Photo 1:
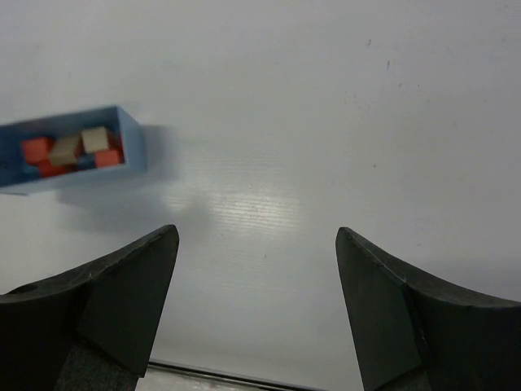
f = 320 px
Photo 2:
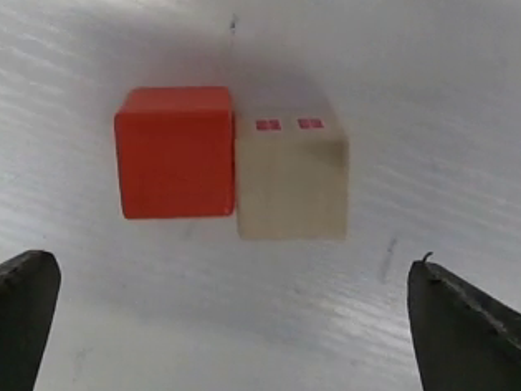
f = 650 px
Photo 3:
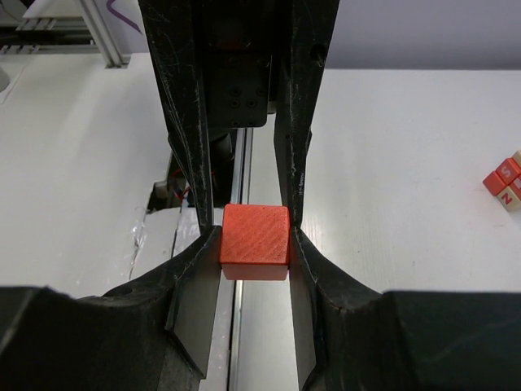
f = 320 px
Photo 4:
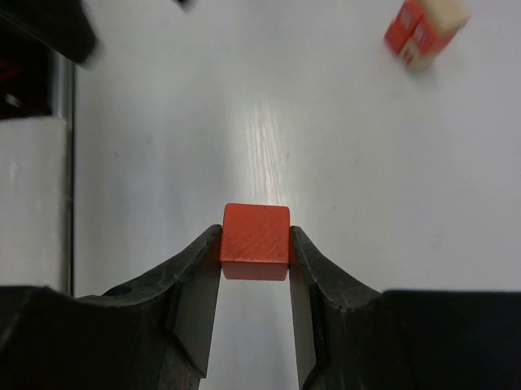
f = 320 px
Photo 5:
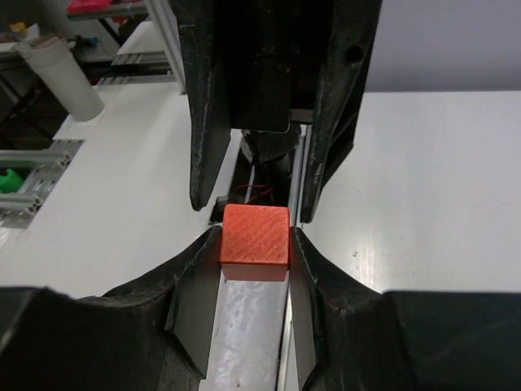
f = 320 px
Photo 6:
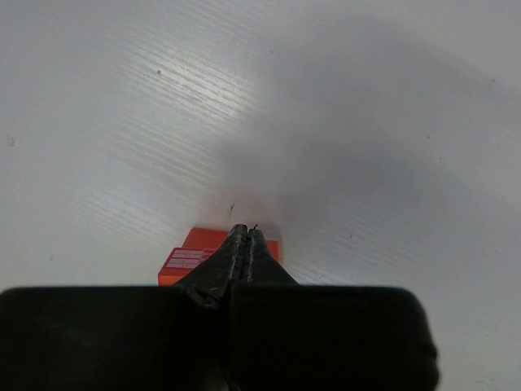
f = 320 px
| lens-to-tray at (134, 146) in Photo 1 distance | 0.405m |
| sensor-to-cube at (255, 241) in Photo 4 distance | 0.138m |
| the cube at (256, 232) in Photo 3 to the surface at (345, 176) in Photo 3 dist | 0.415m |
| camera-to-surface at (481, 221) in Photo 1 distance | 0.326m |
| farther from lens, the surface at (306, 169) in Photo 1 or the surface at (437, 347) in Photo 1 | The surface at (306, 169) in Photo 1 |
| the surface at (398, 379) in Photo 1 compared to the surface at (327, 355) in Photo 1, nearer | The surface at (398, 379) in Photo 1 |
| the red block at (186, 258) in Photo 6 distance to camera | 0.169m |
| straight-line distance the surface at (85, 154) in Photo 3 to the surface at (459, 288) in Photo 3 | 0.634m |
